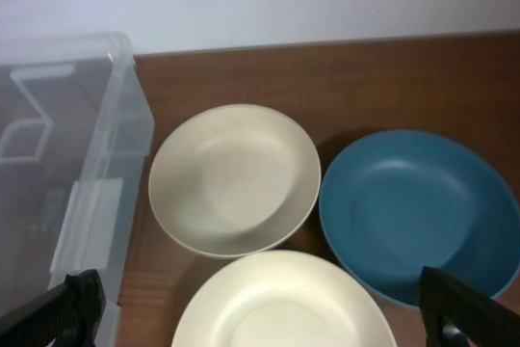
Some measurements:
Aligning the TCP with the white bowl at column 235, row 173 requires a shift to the left.
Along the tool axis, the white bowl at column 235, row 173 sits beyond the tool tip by 0.31 m.
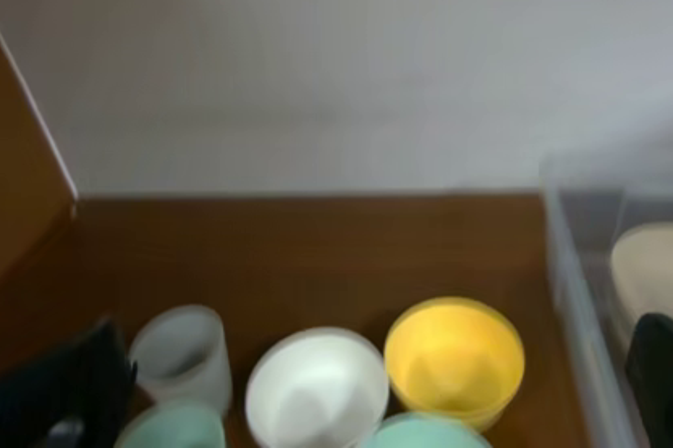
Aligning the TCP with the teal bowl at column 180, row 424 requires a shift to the left.
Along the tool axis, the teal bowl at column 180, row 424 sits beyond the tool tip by 0.20 m.
